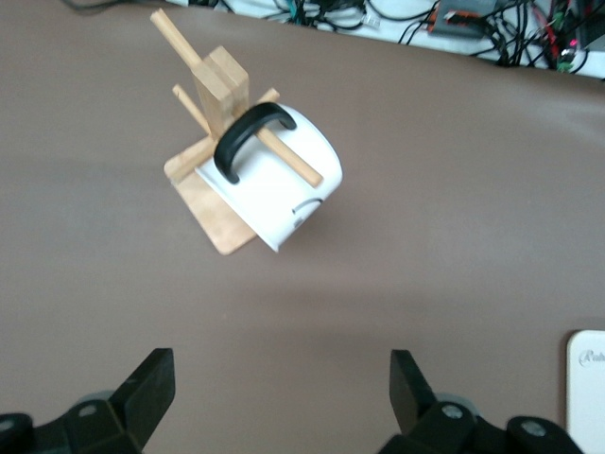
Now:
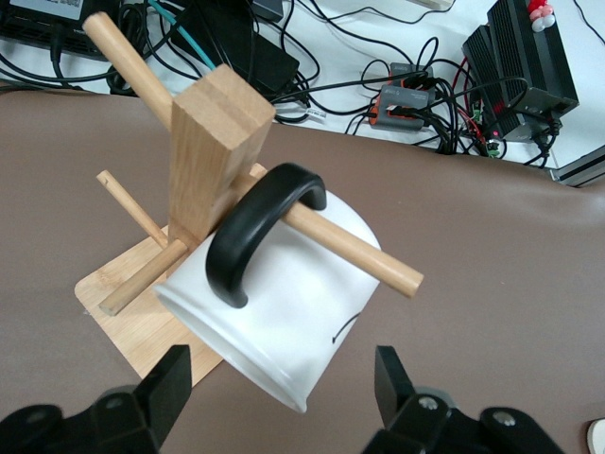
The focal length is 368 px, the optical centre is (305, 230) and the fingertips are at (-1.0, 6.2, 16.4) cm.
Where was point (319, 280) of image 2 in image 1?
[284, 175]
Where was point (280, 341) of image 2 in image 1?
[255, 208]
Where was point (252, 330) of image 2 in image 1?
[239, 200]
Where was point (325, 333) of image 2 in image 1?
[288, 206]
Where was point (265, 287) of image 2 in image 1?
[251, 173]
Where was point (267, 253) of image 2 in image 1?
[254, 154]
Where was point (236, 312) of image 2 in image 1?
[232, 189]
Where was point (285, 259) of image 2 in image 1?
[264, 159]
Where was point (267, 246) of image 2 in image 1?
[254, 150]
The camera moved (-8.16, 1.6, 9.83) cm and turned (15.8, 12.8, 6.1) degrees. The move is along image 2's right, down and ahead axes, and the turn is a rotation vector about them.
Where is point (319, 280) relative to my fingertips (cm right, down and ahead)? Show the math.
Match in image 1: (284, 175)
Lens distortion: small
Corrected for the turn = (284, 175) rotated by (-15.8, -12.8, -6.1) degrees = (198, 284)
Shift in x = 198 - 319 = -121 px
Pixels from centre = 198 - 305 = -107 px
Depth = (focal length * move right - pixels from centre * move ahead) / shift = (368 * (-8.16) - (-107) * 9.83) / (-121) = (-3002.88 - (-1051.81)) / (-121) = -1951.07 / (-121) = 16.1 cm
Right of the camera = (x - centre x) * depth / focal length = (319 - 305) * 16.1 / 368 = 0.6 cm
Down from the camera = (y - centre y) * depth / focal length = (280 - 230) * 16.1 / 368 = 2.2 cm
Offset = (right, down, depth) - fingertips = (0.6, 2.2, 16.1) - (-1.0, 6.2, 16.4) = (1.6, -4.0, -0.3) cm
Between the fingers? no
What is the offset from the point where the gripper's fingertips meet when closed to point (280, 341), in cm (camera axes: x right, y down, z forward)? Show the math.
Match in image 1: (255, 208)
Lens distortion: small
Corrected for the turn = (255, 208) rotated by (-15.8, -12.8, -6.1) degrees = (168, 323)
Shift in x = 168 - 280 = -112 px
Pixels from centre = 168 - 305 = -137 px
Depth = (focal length * move right - pixels from centre * move ahead) / shift = (368 * (-8.16) - (-137) * 9.83) / (-112) = (-3002.88 - (-1346.71)) / (-112) = -1656.17 / (-112) = 14.8 cm
Right of the camera = (x - centre x) * depth / focal length = (280 - 305) * 14.8 / 368 = -1.0 cm
Down from the camera = (y - centre y) * depth / focal length = (341 - 230) * 14.8 / 368 = 4.5 cm
Offset = (right, down, depth) - fingertips = (-1.0, 4.5, 14.8) - (-1.0, 6.2, 16.4) = (0.0, -1.7, -1.6) cm
Between the fingers? no
